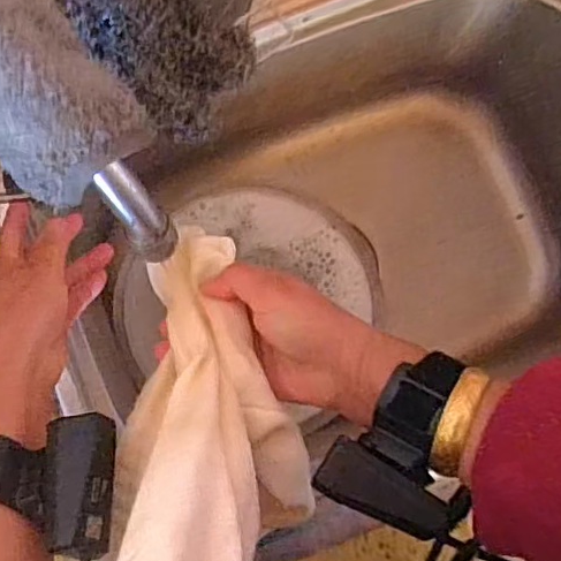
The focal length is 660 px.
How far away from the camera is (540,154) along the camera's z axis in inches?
26.39

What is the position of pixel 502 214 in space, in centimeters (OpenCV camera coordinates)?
(22.1, -6.5, 71.8)

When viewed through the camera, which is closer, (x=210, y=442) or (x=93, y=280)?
(x=210, y=442)

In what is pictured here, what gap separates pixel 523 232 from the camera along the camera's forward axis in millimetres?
708

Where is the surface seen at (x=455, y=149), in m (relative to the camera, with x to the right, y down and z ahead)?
(0.176, -0.134, 0.726)

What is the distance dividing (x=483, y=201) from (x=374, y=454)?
42.1 cm

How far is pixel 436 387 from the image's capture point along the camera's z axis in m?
0.366

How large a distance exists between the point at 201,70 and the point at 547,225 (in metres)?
0.427

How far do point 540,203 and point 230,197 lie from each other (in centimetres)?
30.0

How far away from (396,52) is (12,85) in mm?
484

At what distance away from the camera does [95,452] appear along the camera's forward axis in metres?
0.330

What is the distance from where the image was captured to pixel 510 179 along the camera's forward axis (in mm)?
706

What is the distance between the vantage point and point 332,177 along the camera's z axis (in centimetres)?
74.2

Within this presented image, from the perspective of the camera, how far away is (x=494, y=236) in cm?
71.9

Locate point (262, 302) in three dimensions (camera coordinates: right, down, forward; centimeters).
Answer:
(-1.2, 1.3, 38.9)

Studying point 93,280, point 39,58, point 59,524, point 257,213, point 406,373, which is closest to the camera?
point 39,58

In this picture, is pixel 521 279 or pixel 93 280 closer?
pixel 93 280

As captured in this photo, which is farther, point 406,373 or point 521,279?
point 521,279

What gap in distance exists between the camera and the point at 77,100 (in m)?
0.243

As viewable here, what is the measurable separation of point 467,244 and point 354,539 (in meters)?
0.355

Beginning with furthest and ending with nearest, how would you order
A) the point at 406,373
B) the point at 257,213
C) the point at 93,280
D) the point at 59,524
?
the point at 257,213 > the point at 93,280 > the point at 406,373 > the point at 59,524

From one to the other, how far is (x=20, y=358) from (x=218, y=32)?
22.8cm

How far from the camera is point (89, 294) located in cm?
46.1
